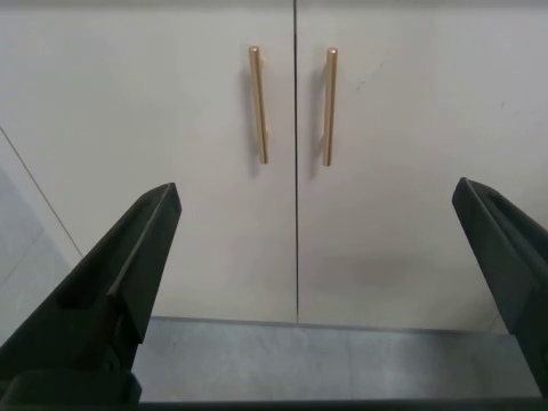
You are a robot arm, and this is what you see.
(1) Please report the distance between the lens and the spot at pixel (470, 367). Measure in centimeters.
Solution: ~75.9 centimetres
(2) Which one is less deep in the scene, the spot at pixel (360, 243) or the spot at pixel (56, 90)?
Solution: the spot at pixel (56, 90)
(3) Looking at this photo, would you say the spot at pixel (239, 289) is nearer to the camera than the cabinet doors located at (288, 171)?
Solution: no
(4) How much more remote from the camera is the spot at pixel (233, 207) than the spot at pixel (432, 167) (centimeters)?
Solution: ~7.5 centimetres
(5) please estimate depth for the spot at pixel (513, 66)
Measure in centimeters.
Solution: ~35.9 centimetres
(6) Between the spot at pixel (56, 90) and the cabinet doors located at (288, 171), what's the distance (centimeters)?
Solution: ~28.0 centimetres
